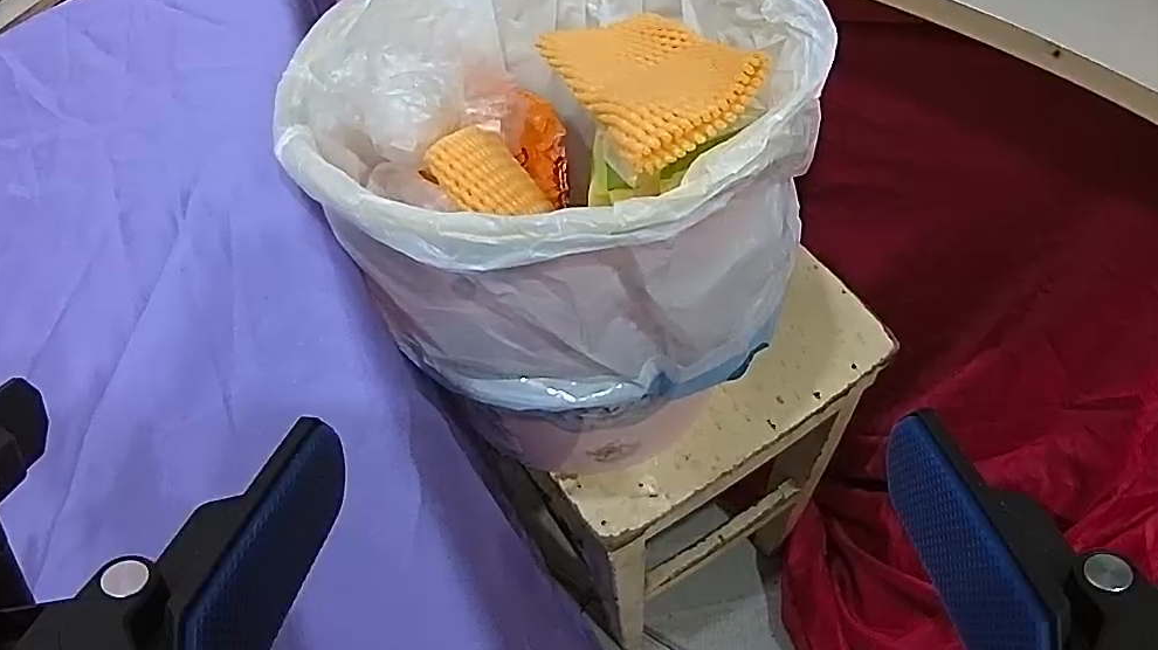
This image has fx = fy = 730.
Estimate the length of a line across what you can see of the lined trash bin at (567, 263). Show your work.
Real span ≈ 20.3 cm
Edge pixels: (331, 229), (819, 107)
Apparent span = √((819 - 331)² + (229 - 107)²) = 503 px
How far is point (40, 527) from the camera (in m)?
0.192
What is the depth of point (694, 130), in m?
0.267
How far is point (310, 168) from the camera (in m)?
0.269
